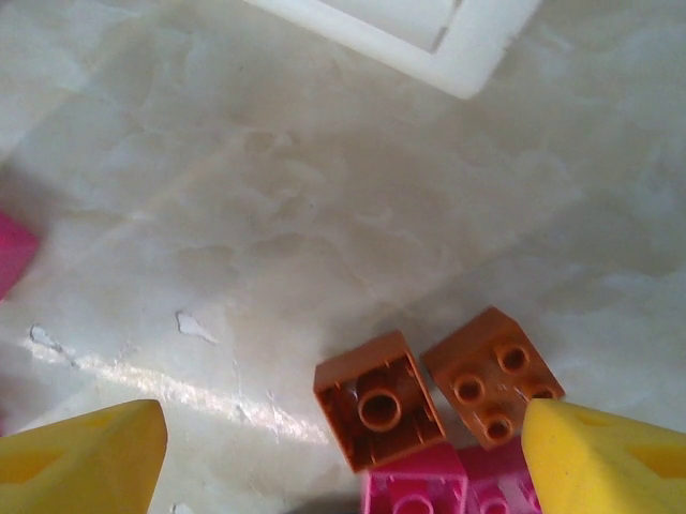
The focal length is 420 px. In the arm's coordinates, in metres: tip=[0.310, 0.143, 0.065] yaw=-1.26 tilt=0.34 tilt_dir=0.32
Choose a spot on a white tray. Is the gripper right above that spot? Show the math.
White tray: at (429, 32)
Where the gripper would land: (345, 360)
Offset right in the image ≈ 0.020 m
Offset up in the image ≈ 0.089 m
Image right, in the arm's axes = (cos(yaw), sin(yaw)) = (cos(-1.26), sin(-1.26)) = (0.306, -0.952)
Image up, in the arm's axes = (-sin(yaw), cos(yaw)) = (0.952, 0.306)
Move = offset right × image right + offset up × image up = 0.020 × (0.306, -0.952) + 0.089 × (0.952, 0.306) = (0.091, 0.008) m
Target = tip + move = (0.310, 0.143) + (0.091, 0.008) = (0.401, 0.151) m
Distance to move = √(0.091² + 0.008²) = 0.091 m
Lined up (within 0.02 m)? 0.091 ≥ 0.02, so no
